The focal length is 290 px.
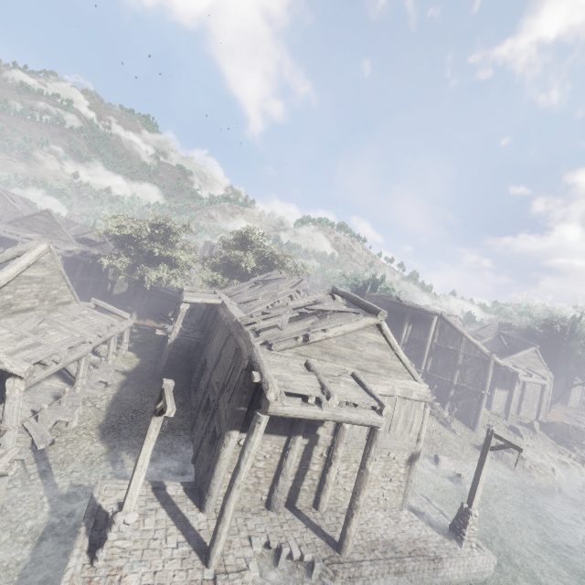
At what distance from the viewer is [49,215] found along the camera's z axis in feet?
111

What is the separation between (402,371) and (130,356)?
17391 mm

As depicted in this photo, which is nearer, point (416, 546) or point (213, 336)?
point (416, 546)

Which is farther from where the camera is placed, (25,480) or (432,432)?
(432,432)

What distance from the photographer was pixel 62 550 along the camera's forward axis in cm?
881

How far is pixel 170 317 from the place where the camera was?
23.2m

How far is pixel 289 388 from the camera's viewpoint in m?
9.19

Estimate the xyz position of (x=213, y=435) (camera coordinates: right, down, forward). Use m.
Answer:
(-3.21, 5.80, 11.87)

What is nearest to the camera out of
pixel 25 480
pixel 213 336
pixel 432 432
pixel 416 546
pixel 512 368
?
pixel 25 480

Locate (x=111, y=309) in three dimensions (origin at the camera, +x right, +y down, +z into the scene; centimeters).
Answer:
(-1192, 112, 1931)

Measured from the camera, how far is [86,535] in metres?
8.03

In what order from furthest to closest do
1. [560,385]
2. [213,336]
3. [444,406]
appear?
[560,385]
[444,406]
[213,336]

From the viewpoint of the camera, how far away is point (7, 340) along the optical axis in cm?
1008

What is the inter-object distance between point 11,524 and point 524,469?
97.4ft

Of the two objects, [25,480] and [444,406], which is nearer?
[25,480]

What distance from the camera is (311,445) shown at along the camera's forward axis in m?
11.9

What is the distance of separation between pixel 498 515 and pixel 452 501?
111 inches

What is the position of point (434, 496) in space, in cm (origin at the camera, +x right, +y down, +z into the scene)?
(806, 1158, 1658)

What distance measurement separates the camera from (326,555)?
32.8 ft

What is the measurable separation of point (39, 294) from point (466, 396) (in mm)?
31219

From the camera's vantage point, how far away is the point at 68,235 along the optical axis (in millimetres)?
33906

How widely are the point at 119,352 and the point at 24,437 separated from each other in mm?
9261

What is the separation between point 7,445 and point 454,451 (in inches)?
1008
